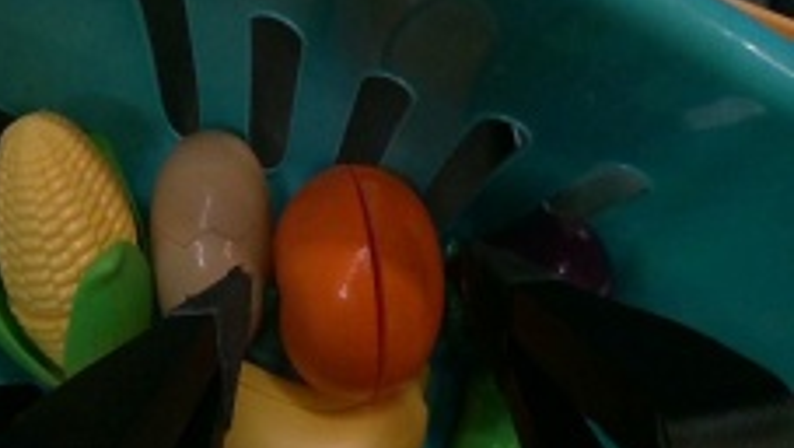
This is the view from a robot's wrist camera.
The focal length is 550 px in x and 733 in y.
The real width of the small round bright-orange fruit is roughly 0.049 metres.
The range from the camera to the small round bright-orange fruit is 0.158 metres.
